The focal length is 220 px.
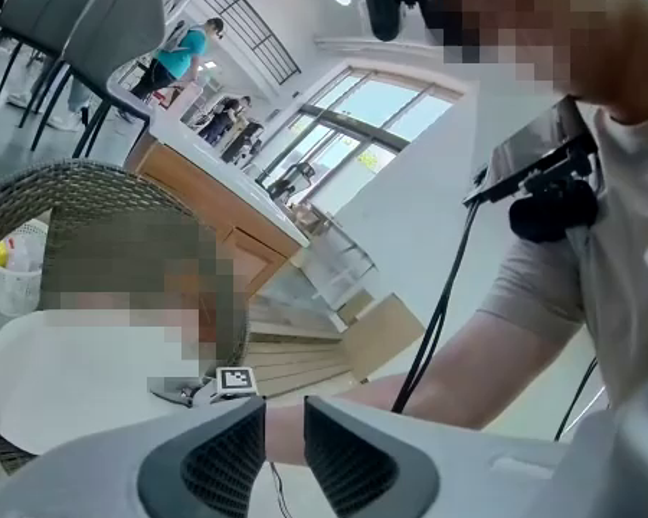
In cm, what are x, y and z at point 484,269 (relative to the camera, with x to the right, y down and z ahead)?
(187.4, 7.4, 230.5)

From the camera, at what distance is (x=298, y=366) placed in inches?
55.38

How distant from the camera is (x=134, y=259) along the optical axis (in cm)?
35.5

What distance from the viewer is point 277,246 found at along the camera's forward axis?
2.454ft

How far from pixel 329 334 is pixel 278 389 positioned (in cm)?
117.4

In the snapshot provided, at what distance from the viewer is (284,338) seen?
1439 millimetres

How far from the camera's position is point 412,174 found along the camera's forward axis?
306.4 centimetres

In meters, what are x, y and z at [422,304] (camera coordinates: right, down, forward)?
(1.178, 0.510, 2.472)

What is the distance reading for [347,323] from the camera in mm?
2698

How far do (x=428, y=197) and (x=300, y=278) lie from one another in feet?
6.63

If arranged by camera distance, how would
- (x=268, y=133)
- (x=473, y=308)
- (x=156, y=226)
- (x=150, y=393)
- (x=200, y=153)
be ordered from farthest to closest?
1. (x=268, y=133)
2. (x=473, y=308)
3. (x=200, y=153)
4. (x=156, y=226)
5. (x=150, y=393)

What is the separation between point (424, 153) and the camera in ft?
10.16

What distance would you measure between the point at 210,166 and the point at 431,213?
2.88 meters

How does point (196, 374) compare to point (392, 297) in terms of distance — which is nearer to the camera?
point (196, 374)

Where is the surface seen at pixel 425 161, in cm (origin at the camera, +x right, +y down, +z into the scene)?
(149.3, -143.6, 304.1)

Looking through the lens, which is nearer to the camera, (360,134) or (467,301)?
(467,301)

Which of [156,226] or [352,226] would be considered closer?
[156,226]

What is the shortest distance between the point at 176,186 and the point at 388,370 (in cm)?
262.0

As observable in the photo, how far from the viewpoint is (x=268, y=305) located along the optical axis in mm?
1520

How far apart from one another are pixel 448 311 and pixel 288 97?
602.7cm

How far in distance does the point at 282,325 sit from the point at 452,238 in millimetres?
2303

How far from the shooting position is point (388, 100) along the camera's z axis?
4.19m

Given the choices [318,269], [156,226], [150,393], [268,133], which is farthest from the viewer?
[268,133]
